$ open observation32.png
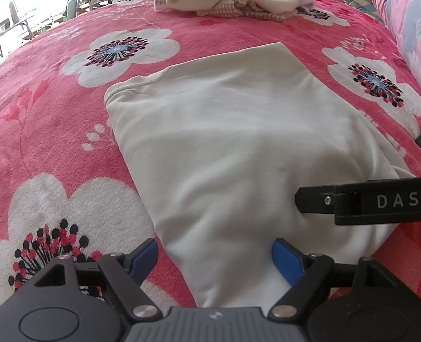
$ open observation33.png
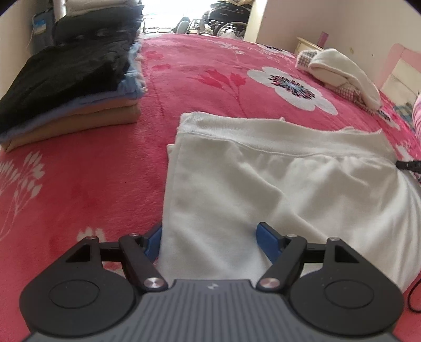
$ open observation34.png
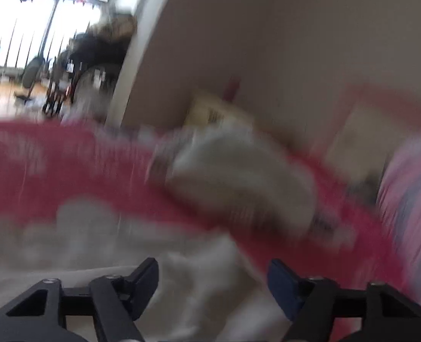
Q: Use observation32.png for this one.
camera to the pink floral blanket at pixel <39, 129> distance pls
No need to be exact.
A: Approx. 0.27 m
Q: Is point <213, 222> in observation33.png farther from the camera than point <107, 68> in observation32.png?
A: No
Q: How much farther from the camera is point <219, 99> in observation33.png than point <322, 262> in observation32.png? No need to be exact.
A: 0.23 m
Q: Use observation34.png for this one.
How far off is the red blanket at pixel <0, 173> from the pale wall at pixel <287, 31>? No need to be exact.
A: Approx. 1.84 m
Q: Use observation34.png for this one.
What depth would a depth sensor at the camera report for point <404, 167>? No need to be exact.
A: Approx. 0.84 m
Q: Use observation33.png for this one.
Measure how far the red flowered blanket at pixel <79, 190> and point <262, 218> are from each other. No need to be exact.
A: Approx. 0.18 m
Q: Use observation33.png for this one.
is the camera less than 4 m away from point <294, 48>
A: Yes
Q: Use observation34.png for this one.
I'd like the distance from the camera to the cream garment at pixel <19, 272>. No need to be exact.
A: Approx. 0.25 m
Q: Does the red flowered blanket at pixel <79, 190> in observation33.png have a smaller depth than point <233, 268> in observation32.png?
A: No
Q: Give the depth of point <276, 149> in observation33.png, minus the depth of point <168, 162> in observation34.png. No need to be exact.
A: -0.38 m
